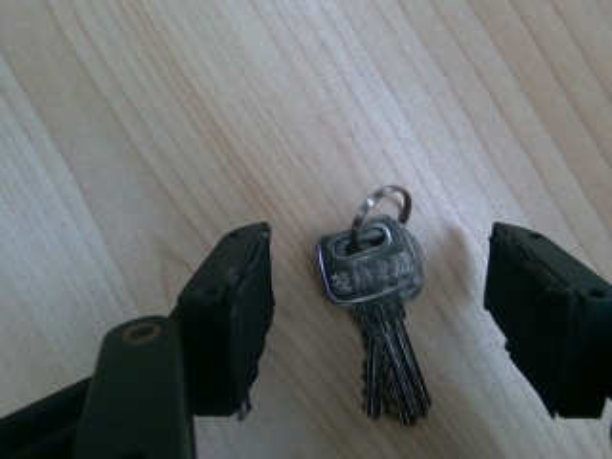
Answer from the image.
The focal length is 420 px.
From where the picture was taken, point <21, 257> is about 12.1 centimeters away.
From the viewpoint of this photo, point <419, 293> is 11.5 centimeters away.
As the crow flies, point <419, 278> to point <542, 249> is 3.4 centimeters.
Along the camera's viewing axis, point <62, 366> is 12.0 centimeters out.
